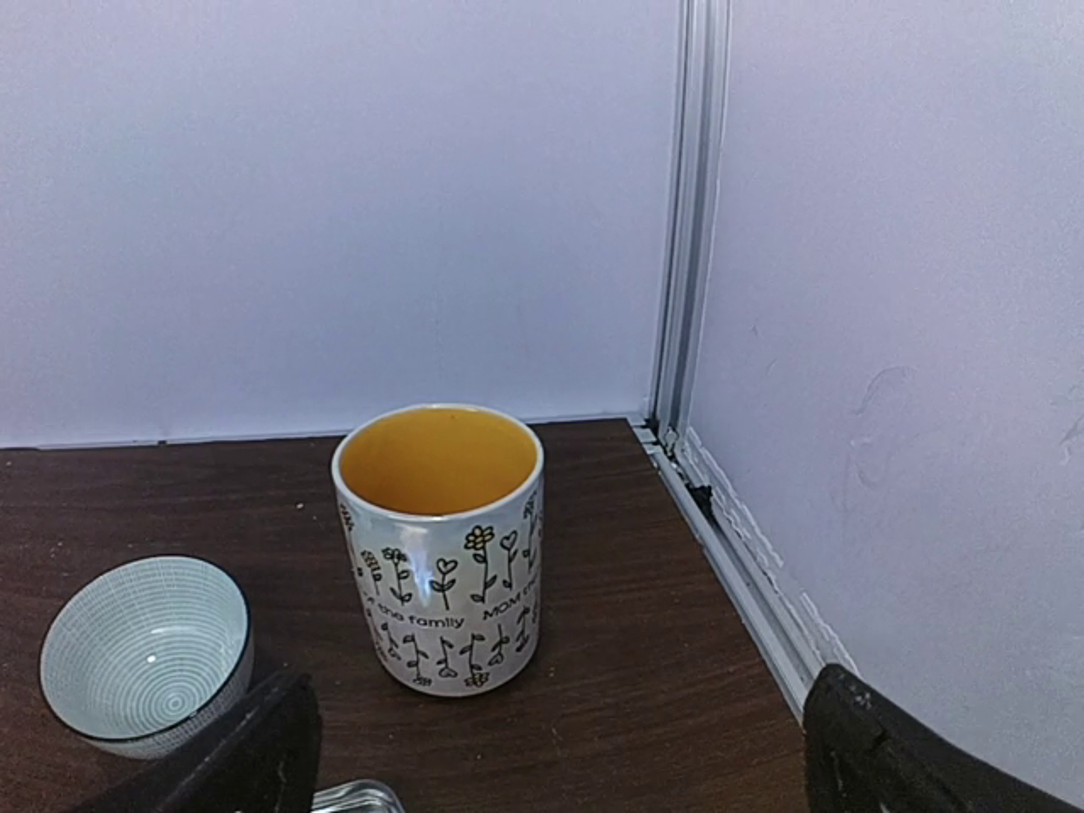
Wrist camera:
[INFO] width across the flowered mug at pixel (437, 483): 7.8 cm
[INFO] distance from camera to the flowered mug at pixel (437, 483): 27.4 cm
